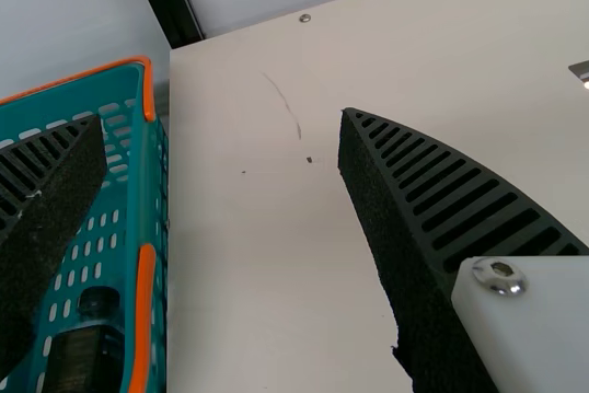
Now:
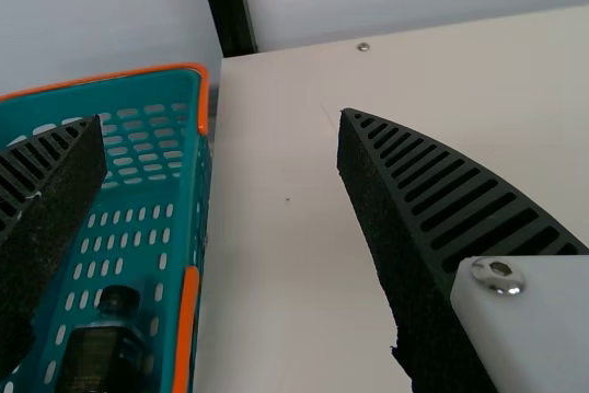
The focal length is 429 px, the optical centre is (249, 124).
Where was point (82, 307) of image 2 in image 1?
[66, 315]
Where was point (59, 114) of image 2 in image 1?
[11, 128]
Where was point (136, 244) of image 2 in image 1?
[113, 246]
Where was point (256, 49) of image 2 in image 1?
[203, 36]
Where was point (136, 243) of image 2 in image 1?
[113, 245]
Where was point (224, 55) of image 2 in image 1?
[172, 46]
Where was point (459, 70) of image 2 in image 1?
[397, 26]
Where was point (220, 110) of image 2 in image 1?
[173, 99]
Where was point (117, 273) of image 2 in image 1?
[97, 277]
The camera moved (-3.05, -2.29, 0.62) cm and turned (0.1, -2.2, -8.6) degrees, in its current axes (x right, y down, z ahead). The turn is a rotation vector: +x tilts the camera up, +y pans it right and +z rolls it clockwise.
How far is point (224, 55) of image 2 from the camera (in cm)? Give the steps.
Match in image 1: (172, 46)
Lens distortion: small
With the camera's turn undone = (172, 46) rotated by (-0.1, 2.2, 8.6) degrees = (201, 38)
Parallax in x = 201 − 224 = -23 px
Pixels from centre = 201 − 249 = -48 px
Depth = (focal length × move right − pixels from centre × move ahead) / parallax = (429 × (-3.05) − (-48) × 0.62) / (-23) = (-1308.45 − (-29.76)) / (-23) = -1278.69 / (-23) = 55.6 cm
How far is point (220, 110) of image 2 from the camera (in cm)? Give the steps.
Match in image 1: (173, 99)
Lens distortion: small
With the camera's turn undone = (173, 99) rotated by (-0.1, 2.2, 8.6) degrees = (194, 90)
Parallax in x = 194 − 220 = -26 px
Pixels from centre = 194 − 249 = -55 px
Depth = (focal length × move right − pixels from centre × move ahead) / parallax = (429 × (-3.05) − (-55) × 0.62) / (-26) = (-1308.45 − (-34.1)) / (-26) = -1274.35 / (-26) = 49.0 cm
